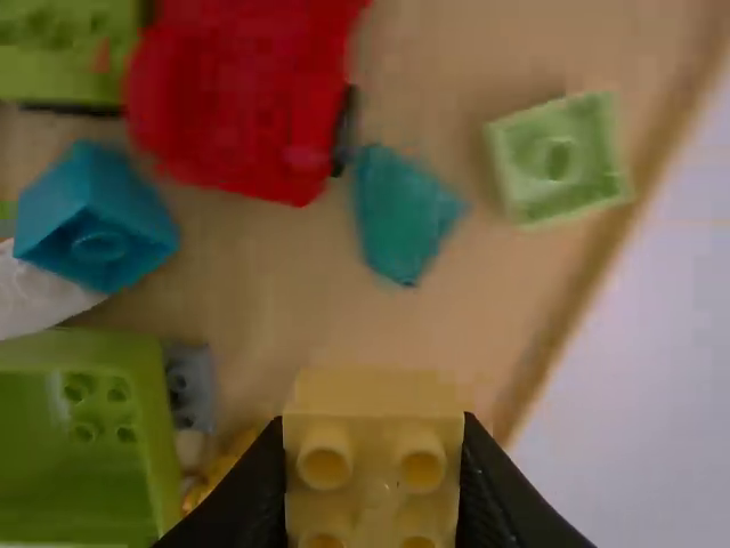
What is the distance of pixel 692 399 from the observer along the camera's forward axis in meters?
0.164

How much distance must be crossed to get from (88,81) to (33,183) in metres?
0.060

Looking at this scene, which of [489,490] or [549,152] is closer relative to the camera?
[489,490]

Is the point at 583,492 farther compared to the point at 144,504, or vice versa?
the point at 583,492

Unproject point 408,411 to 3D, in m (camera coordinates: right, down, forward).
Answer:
(0.006, 0.024, 0.080)

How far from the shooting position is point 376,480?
0.080 m

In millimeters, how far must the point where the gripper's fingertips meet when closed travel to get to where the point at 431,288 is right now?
70

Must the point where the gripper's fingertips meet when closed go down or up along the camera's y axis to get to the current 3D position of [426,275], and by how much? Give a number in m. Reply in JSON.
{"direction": "up", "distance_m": 0.035}

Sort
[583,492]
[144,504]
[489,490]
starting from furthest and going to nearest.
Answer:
[583,492] > [144,504] > [489,490]

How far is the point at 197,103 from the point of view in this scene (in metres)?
0.116

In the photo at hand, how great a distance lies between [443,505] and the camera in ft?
0.262

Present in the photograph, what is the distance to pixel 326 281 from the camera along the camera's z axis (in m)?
0.157

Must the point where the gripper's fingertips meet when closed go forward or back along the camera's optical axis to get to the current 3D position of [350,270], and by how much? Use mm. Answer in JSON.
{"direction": "forward", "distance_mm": 60}

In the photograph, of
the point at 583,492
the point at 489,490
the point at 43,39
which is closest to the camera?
the point at 489,490

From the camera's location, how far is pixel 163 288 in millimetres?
163

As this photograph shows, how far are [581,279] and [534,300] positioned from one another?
0.017 m

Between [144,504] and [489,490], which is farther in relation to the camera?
[144,504]

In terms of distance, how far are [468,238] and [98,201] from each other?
0.113m

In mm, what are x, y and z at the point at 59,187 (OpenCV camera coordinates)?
(-95, -27, 133)

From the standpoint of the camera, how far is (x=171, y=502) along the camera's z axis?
13.0 centimetres

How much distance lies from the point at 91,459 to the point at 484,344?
0.476 ft

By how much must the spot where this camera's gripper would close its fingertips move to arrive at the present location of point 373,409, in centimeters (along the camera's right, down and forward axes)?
(-0.1, -1.1, -1.4)

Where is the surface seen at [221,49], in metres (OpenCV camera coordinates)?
(-0.040, -0.059, 0.114)

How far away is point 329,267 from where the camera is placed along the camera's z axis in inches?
6.13

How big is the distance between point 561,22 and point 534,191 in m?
0.051

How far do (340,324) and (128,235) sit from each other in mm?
76

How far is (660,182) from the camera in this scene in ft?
0.465
